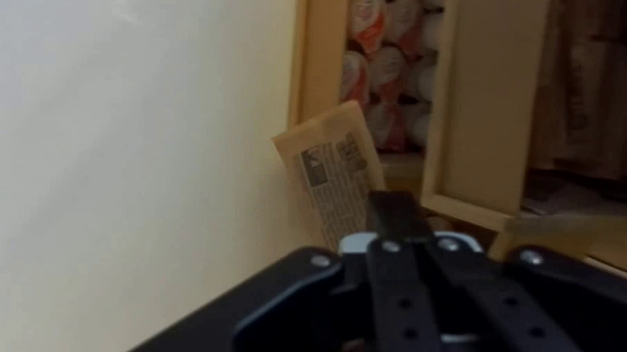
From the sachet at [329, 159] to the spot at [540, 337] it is 0.107 m.
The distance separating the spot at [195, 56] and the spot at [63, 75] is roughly 0.076 m.
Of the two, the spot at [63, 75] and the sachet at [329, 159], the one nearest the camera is the sachet at [329, 159].
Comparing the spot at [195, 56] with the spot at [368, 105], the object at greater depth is the spot at [368, 105].
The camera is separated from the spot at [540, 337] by 0.089 m.
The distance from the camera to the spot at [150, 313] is 0.332 m.
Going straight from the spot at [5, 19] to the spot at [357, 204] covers 0.202 m.
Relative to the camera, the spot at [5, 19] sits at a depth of 0.248 m.
